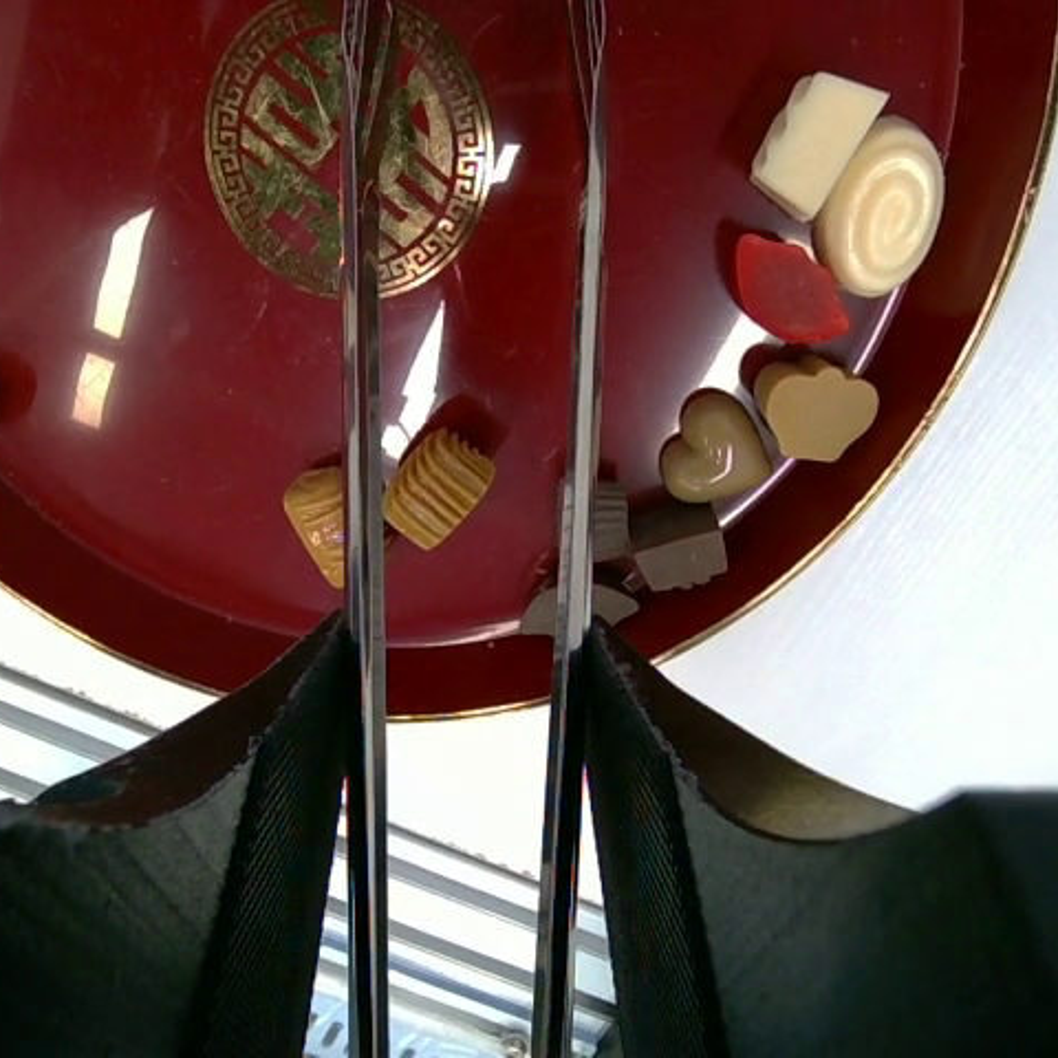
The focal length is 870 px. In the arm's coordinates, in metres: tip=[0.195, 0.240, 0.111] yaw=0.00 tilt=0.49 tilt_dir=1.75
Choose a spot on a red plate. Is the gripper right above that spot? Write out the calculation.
Red plate: pixel (117, 252)
Spot straight below the gripper: (499, 481)
Offset right in the image ≈ -0.100 m
Offset up in the image ≈ 0.054 m
Image right, in the arm's axes = (cos(yaw), sin(yaw)) = (cos(0.00), sin(0.00)) = (1.000, 0.000)
Image up, in the arm's axes = (-sin(yaw), cos(yaw)) = (0.000, 1.000)
Move = offset right × image right + offset up × image up = -0.100 × (1.000, 0.000) + 0.054 × (0.000, 1.000) = (-0.100, 0.054) m
Target = tip + move = (0.195, 0.240) + (-0.100, 0.054) = (0.095, 0.294) m
Length of the move = √((-0.100)² + 0.054²) = 0.114 m
Lined up (within 0.02 m)? 0.114 ≥ 0.02, so no
